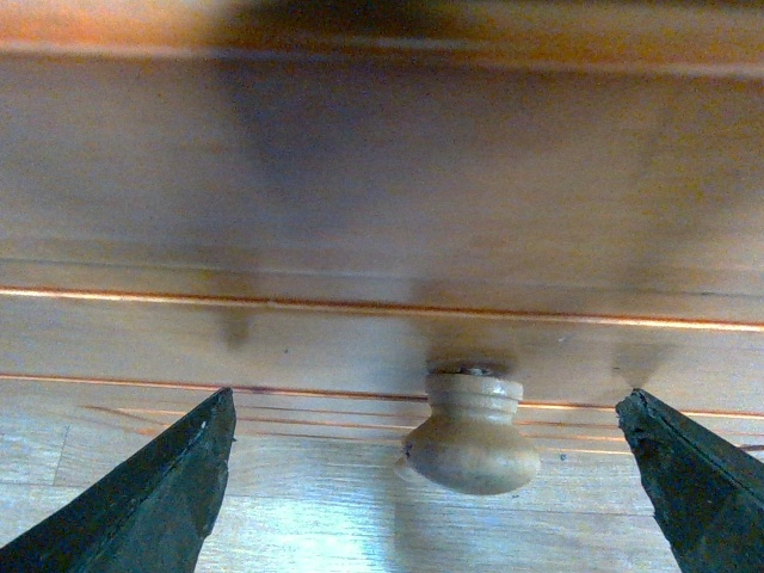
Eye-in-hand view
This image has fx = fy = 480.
How distant is the round wooden knob at (472,432) from the gripper fingertips? Measure in inches. Use a full sentence.
Measured from the fingertips, the round wooden knob at (472,432) is 0.8 inches away.

How far to the side of the end effector does the drawer at (358,179) lie? Measure in inches. Use a full sentence.
For the fingers to line up with the drawer at (358,179), the hand should shift 0.4 inches left.

Tell me the distance from the viewpoint to the drawer at (358,179). Measure in inches. Use a full sentence.
The estimated depth of the drawer at (358,179) from the camera is 1.6 inches.

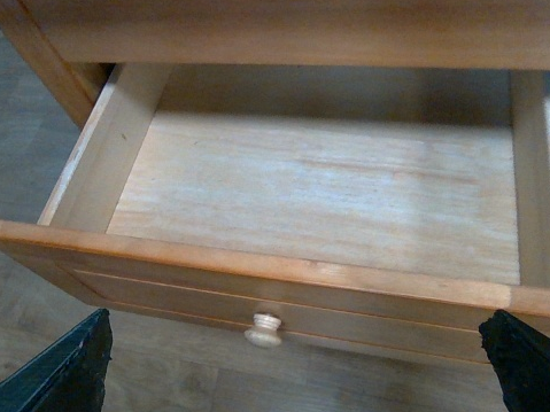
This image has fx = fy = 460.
How distant is the drawer at (322,201) from the gripper fingertips? Measure in inches. Use a full sentence.
Measured from the fingertips, the drawer at (322,201) is 11.2 inches away.

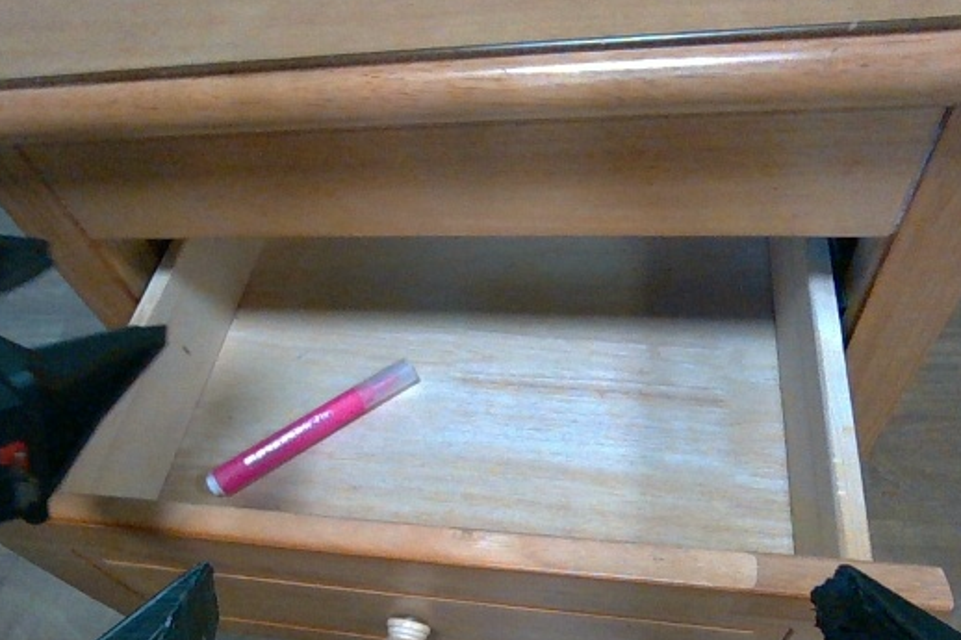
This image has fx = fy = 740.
How distant is the pink marker at (312,429) from the gripper fingertips? Measure in inches. Use a full sentence.
Measured from the fingertips, the pink marker at (312,429) is 12.6 inches away.

